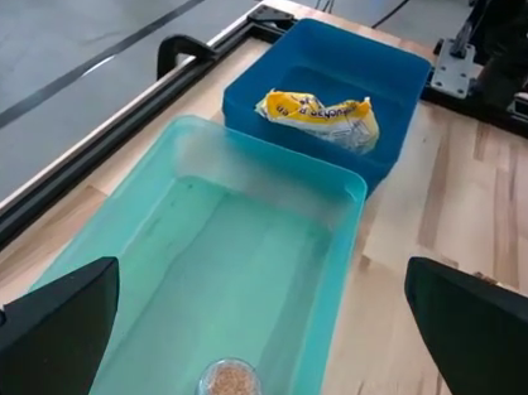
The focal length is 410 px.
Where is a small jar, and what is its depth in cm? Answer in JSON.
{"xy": [229, 386], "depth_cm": 23.4}
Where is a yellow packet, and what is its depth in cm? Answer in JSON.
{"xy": [341, 123], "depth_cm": 39.2}
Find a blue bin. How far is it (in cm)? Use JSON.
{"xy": [327, 63], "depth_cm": 59.8}
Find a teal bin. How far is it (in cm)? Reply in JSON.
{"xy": [226, 222], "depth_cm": 39.3}
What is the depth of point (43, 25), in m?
2.325
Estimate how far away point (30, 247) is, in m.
0.347
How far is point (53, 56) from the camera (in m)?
2.131
